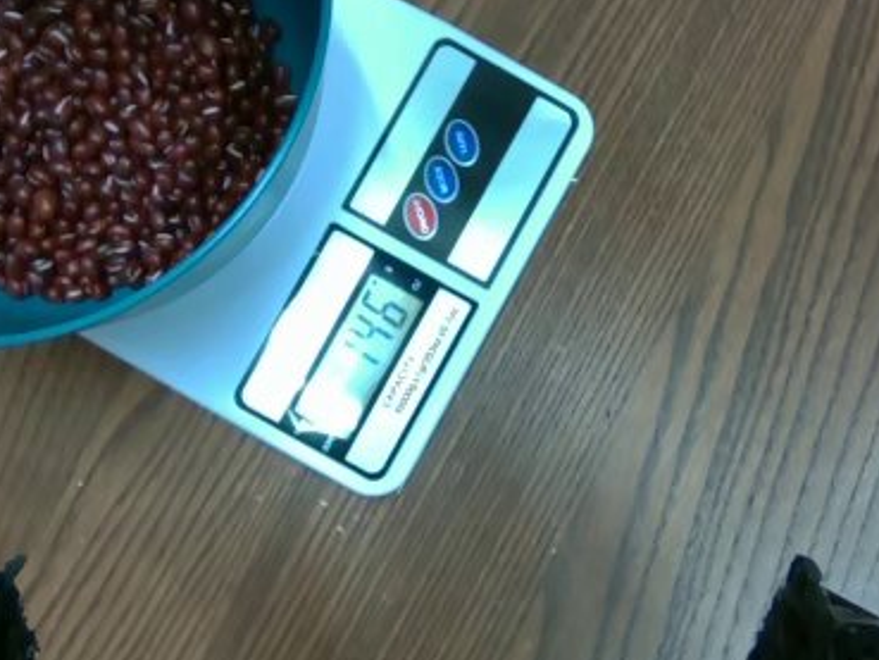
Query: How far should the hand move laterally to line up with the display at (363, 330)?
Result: Left 15 mm
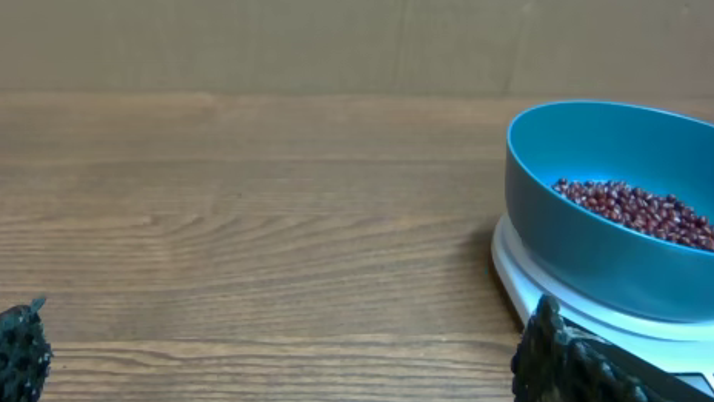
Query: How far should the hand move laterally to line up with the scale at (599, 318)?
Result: Right 169 mm
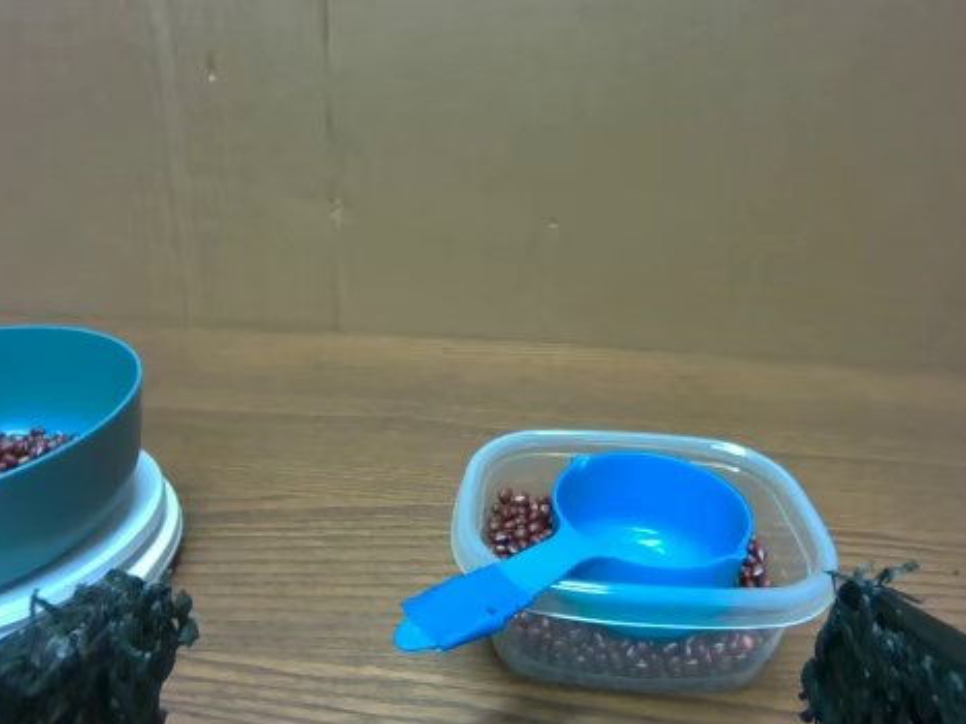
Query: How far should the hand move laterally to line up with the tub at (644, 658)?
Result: Right 57 mm
